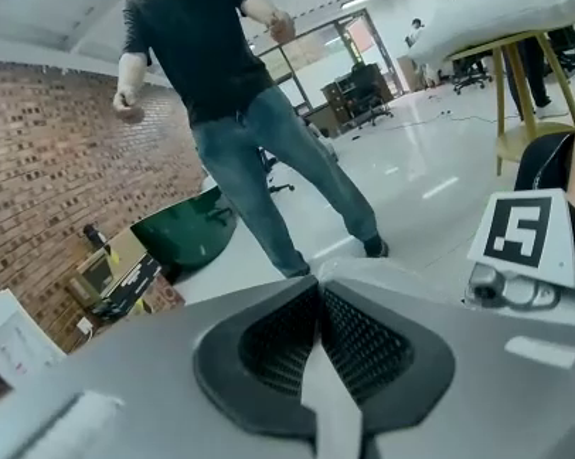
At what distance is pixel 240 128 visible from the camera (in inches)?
29.91

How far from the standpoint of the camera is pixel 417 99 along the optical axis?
3.163m

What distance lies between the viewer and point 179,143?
3.153 m

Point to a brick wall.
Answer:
[2,153]

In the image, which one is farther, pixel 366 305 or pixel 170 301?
pixel 170 301

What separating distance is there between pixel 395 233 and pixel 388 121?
2.829 m

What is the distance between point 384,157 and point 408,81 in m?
3.991

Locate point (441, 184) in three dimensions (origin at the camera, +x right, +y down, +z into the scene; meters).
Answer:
(0.949, -0.238, 1.104)

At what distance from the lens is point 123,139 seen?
2.077 m

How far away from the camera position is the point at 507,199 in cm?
12.2

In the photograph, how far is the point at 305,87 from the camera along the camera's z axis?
4.347 meters

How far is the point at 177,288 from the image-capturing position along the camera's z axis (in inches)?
77.95

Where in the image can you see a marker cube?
(537,241)

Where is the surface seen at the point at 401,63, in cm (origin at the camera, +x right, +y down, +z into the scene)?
(274.6, -395.2, 368.6)

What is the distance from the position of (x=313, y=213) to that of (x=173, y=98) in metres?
3.687

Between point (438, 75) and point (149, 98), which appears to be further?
point (438, 75)

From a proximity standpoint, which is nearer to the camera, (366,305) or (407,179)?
(366,305)

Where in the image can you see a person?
[220, 63]

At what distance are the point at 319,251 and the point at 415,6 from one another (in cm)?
593.6

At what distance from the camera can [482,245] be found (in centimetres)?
14.2
